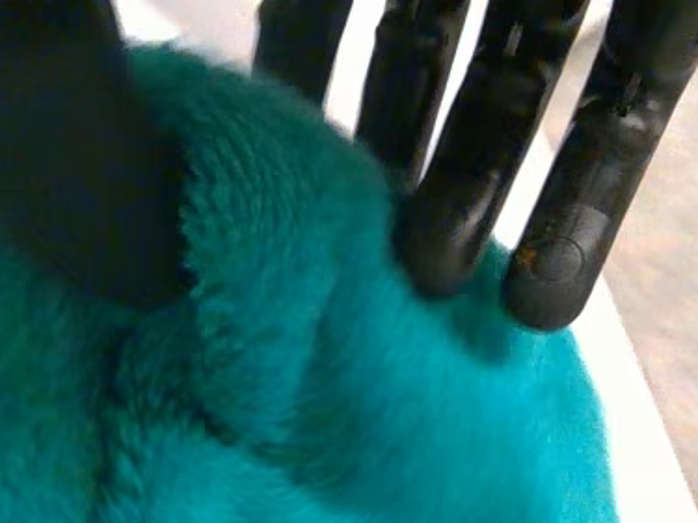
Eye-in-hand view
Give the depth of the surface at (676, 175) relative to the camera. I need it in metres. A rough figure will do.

0.72

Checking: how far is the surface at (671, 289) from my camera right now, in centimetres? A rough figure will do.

68

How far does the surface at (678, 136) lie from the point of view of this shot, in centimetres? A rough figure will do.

74

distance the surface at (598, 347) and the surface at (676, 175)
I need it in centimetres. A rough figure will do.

22

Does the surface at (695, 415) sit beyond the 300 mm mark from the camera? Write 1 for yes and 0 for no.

1

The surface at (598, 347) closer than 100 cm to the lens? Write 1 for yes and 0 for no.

1

